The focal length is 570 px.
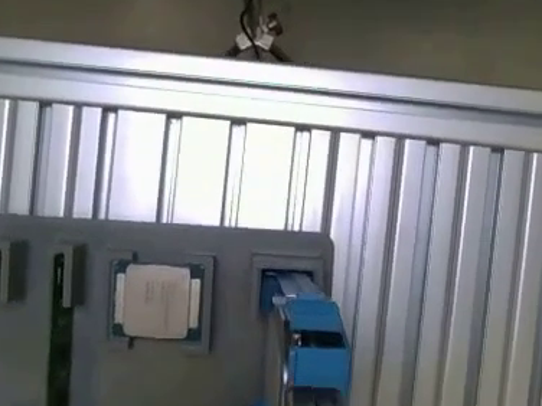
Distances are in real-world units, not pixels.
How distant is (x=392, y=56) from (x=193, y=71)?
36.17 inches

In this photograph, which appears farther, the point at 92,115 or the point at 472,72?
the point at 472,72

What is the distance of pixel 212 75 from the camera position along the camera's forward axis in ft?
1.136

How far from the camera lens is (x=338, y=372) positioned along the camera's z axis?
0.184 m

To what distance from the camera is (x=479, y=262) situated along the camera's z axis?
348 millimetres

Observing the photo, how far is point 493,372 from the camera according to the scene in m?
0.343

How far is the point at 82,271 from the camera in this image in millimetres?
328

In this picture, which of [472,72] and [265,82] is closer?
[265,82]

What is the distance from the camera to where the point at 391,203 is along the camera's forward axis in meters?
0.346

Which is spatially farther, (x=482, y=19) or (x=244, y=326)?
(x=482, y=19)

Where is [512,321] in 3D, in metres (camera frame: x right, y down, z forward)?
(0.149, 0.073, 0.345)

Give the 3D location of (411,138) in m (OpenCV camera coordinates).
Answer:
(0.086, -0.039, 0.349)

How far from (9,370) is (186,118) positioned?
0.184 m

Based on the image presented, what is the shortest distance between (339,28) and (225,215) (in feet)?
3.068

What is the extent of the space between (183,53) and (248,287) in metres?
0.146

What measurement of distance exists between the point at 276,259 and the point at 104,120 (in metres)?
0.136

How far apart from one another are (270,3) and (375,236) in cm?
95.1

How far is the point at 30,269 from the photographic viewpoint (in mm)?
331

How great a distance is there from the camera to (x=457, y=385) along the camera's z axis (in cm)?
34.2

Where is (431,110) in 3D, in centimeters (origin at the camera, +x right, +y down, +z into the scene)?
(9.8, -5.7, 34.9)

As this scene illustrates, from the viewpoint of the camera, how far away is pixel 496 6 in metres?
1.196
